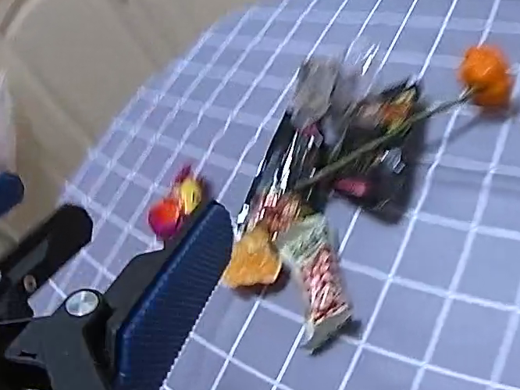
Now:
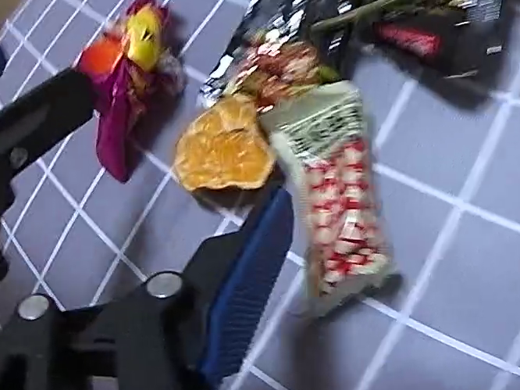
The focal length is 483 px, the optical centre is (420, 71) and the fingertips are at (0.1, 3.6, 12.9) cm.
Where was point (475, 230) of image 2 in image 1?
[398, 292]
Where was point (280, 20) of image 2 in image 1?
[275, 182]
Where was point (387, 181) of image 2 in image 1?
[348, 270]
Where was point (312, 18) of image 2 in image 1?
[294, 179]
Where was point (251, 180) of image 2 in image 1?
[269, 277]
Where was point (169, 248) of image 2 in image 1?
[222, 325]
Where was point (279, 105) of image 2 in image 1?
[281, 233]
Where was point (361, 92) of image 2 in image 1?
[328, 220]
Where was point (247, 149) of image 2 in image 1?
[266, 260]
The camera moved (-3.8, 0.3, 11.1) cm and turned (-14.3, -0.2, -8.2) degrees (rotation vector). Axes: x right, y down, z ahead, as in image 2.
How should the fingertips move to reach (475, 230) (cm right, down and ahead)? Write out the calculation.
In image 1: (398, 292)
Lens distortion: too large to triangulate
Depth by eye ≈ 13.6 cm
Right of the camera ≈ 1.6 cm
Down from the camera ≈ 4.7 cm
From the fingertips = (right, down, depth) − fingertips = (1.6, 4.7, 13.6) − (0.1, 3.6, 12.9) = (1.5, 1.1, 0.7) cm
Between the fingers? maybe
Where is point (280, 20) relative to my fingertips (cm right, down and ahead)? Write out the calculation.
In image 1: (275, 182)
Lens distortion: too large to triangulate
Depth by eye ≈ 17.4 cm
Right of the camera ≈ -5.2 cm
Down from the camera ≈ -1.9 cm
From the fingertips = (right, down, depth) − fingertips = (-5.2, -1.9, 17.4) − (0.1, 3.6, 12.9) = (-5.3, -5.5, 4.5) cm
Between the fingers? no
